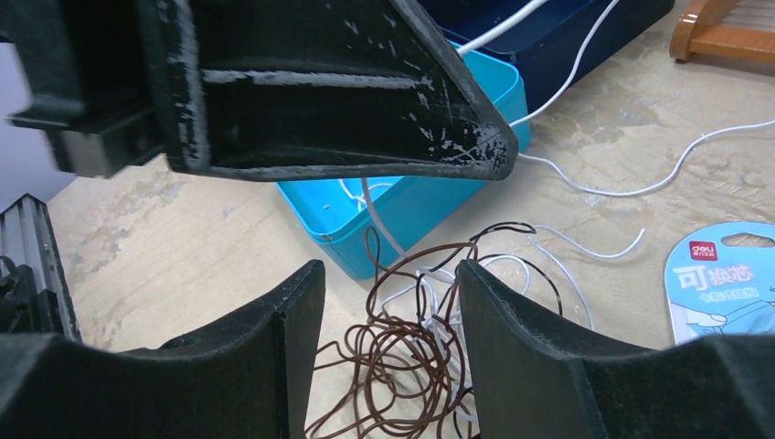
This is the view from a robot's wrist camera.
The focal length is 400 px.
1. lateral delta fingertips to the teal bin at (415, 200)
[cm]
Right: 1.5 centimetres
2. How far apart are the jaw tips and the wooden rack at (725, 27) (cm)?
29.8 centimetres
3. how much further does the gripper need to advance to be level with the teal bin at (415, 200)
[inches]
3.9 inches
